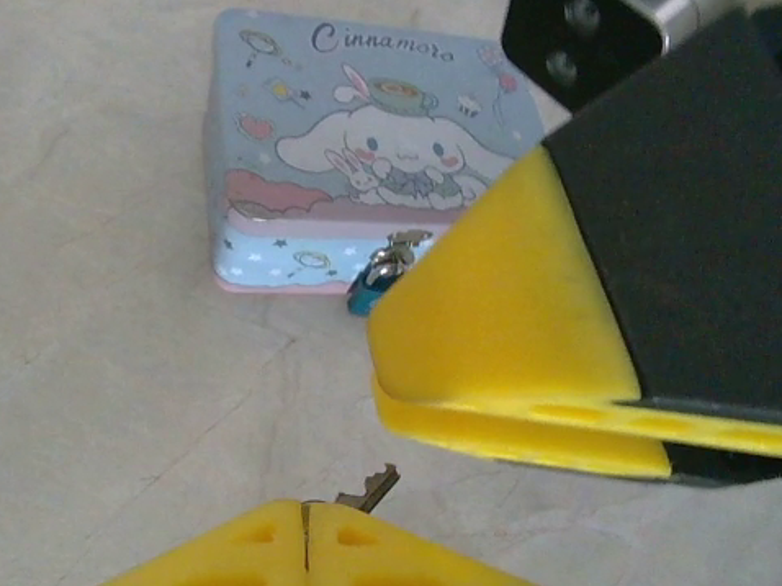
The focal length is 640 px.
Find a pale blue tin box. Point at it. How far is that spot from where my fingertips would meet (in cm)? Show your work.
Where the fingertips would meet: pixel (308, 540), depth ≈ 9.3 cm
Pale blue tin box: pixel (350, 135), depth ≈ 30.7 cm
Forward = object depth − fingertip depth = 30.7 − 9.3 = 21.4 cm
Right of the fingertips ≈ 2.2 cm
Down from the fingertips ≈ -11.3 cm
Total distance = √(forward² + right² + down²) = √(21.4² + 2.2² + (-11.3)²) = 24.3 cm
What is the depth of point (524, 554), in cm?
31.3
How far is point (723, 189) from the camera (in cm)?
7.9
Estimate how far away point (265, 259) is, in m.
0.31
